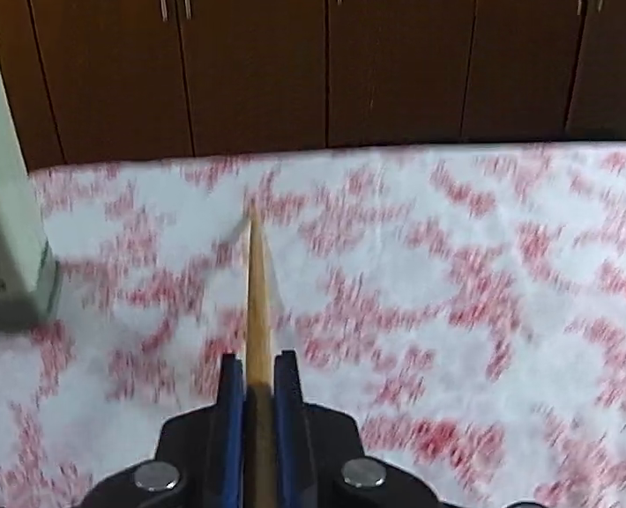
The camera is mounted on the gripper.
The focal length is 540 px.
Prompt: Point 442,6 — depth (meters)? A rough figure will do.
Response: 1.30 meters

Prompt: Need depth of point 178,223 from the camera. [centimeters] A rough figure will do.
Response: 32 centimeters

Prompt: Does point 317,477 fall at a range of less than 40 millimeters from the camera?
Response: No

